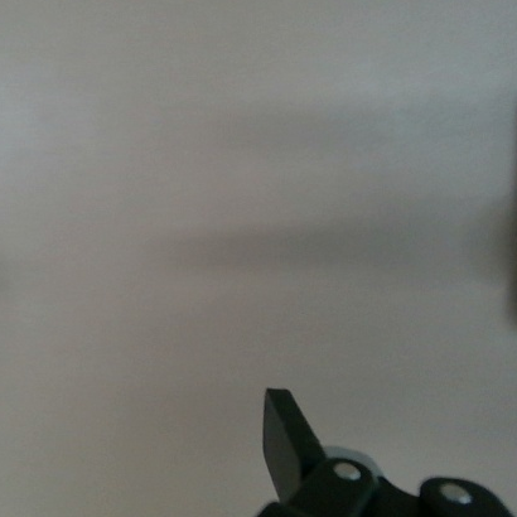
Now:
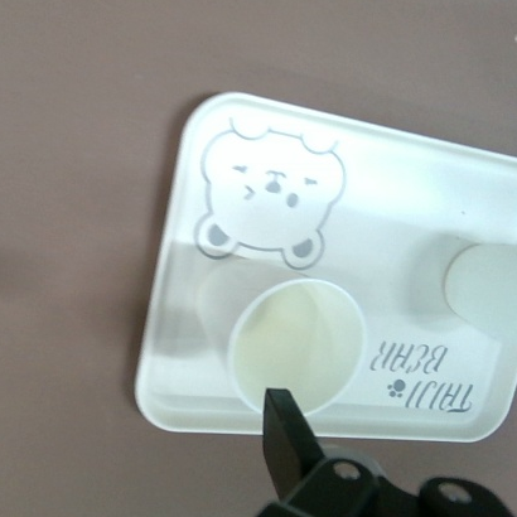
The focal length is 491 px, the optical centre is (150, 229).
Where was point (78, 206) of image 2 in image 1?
[453, 183]
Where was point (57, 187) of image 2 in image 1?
[436, 173]
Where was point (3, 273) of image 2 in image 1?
[404, 244]
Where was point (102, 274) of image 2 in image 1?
[478, 230]
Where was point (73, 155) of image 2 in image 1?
[445, 147]
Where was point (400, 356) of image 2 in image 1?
out of view
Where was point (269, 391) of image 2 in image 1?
on the gripper
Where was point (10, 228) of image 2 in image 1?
[406, 211]
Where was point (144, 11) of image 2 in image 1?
[484, 22]
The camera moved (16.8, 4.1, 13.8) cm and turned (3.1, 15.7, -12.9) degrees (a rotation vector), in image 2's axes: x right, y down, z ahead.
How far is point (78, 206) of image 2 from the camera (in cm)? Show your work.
Same point in image 1: (453, 183)
Lens distortion: small
With the camera's turn undone = (453, 183) rotated by (-3.1, -15.7, 12.9) degrees = (291, 260)
Disparity in x = 291 - 78 = 213 px
Pixels from centre = 291 - 150 = 141 px
Depth = (focal length * move right - pixels from centre * move ahead) / disparity = (491 * 16.8 - 141 * 13.8) / 213 = (8248.8 - 1945.8) / 213 = 6303 / 213 = 29.6 cm
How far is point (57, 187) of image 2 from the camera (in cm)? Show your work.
Same point in image 1: (436, 173)
Lens distortion: small
With the camera's turn undone = (436, 173) rotated by (-3.1, -15.7, 12.9) degrees = (279, 248)
Disparity in x = 279 - 57 = 222 px
Pixels from centre = 279 - 150 = 129 px
Depth = (focal length * move right - pixels from centre * move ahead) / disparity = (491 * 16.8 - 129 * 13.8) / 222 = (8248.8 - 1780.2) / 222 = 6468.6 / 222 = 29.1 cm
